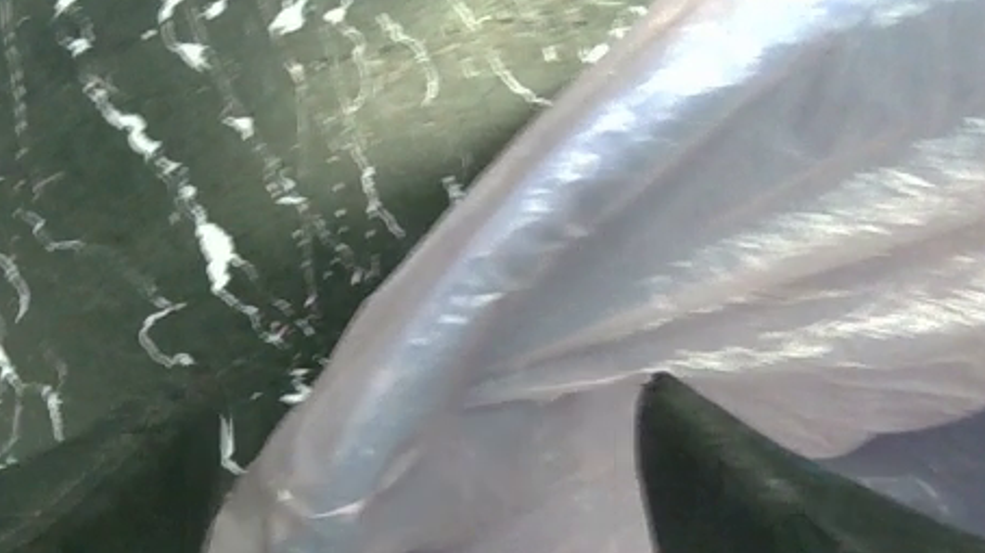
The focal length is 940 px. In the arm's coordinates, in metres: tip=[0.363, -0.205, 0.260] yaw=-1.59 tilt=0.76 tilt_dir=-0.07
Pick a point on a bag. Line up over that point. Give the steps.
Bag: pixel (884, 113)
Spot straight below the gripper: (425, 382)
Offset right in the image ≈ 0.057 m
Offset up in the image ≈ 0.042 m
Image right, in the arm's axes = (cos(yaw), sin(yaw)) = (cos(-1.59), sin(-1.59)) = (-0.019, -1.000)
Image up, in the arm's axes = (-sin(yaw), cos(yaw)) = (1.000, -0.019)
Move = offset right × image right + offset up × image up = 0.057 × (-0.019, -1.000) + 0.042 × (1.000, -0.019) = (0.041, -0.058) m
Goal = tip + move = (0.363, -0.205) + (0.041, -0.058) = (0.404, -0.263) m
Distance to move = √(0.041² + (-0.058)²) = 0.071 m
Lined up before moving (within 0.02 m)? 0.071 ≥ 0.02, so no
